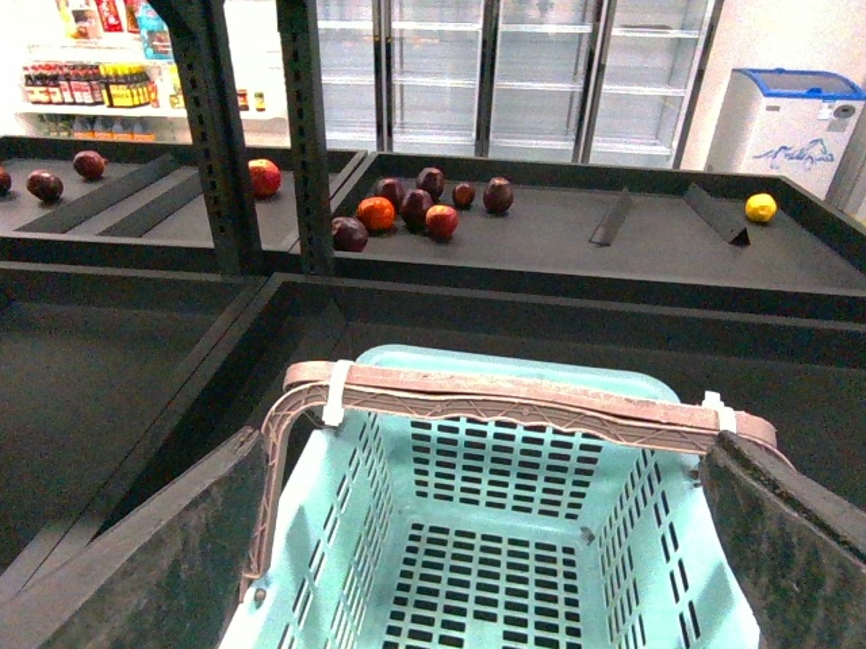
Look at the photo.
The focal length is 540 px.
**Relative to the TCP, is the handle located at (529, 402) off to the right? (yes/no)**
yes

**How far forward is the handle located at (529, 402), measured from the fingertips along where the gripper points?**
approximately 146 millimetres

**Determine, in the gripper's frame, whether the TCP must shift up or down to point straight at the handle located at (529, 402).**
down

